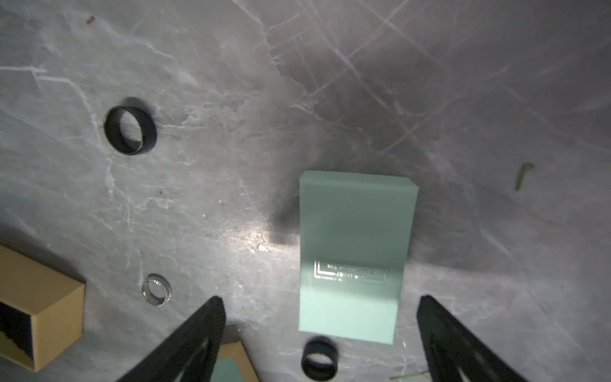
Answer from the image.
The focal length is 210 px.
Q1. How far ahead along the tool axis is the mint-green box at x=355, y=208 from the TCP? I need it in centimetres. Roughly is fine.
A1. 2 cm.

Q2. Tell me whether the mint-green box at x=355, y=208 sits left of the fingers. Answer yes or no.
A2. No.

